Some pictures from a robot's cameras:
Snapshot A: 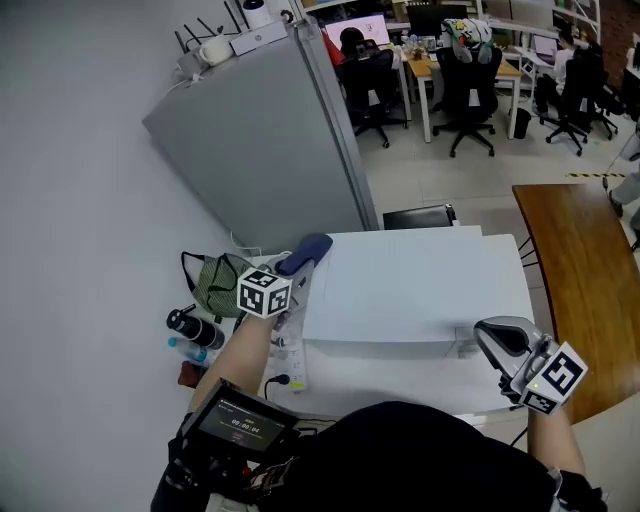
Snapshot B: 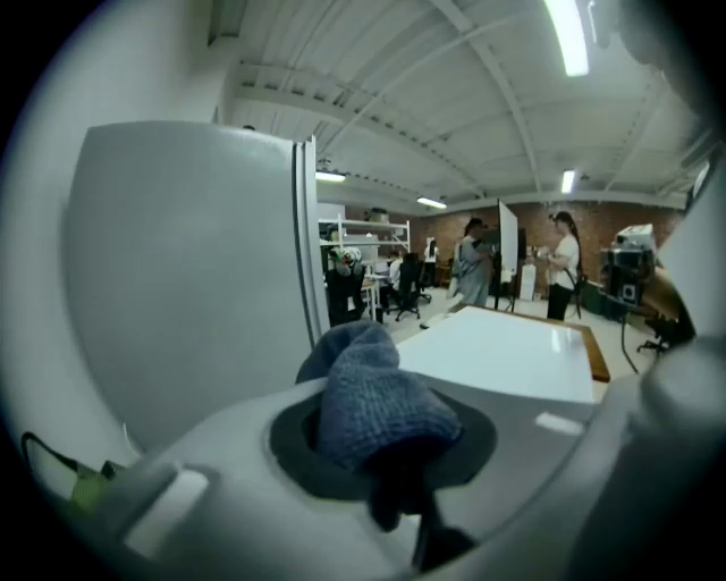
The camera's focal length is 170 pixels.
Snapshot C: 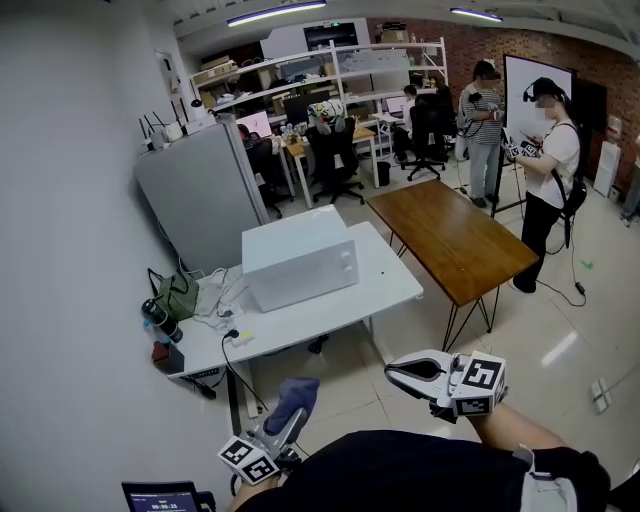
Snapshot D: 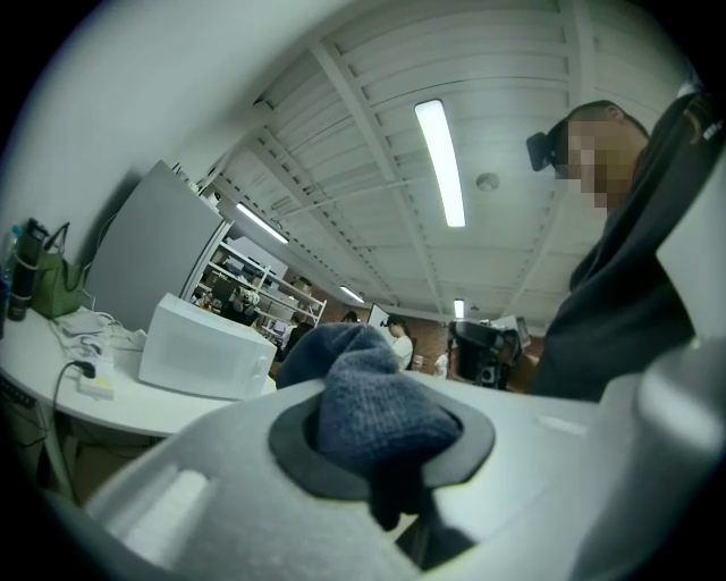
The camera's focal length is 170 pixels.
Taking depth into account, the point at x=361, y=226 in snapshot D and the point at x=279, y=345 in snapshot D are 269.2 cm apart.
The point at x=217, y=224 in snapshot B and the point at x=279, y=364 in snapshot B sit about 33.2 cm from each other.
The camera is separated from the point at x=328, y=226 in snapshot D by 283.8 cm.
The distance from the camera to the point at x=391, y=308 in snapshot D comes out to 569.1 cm.
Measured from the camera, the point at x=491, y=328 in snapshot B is 31.3 cm away.
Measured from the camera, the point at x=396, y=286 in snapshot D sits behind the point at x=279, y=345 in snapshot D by 178.6 cm.
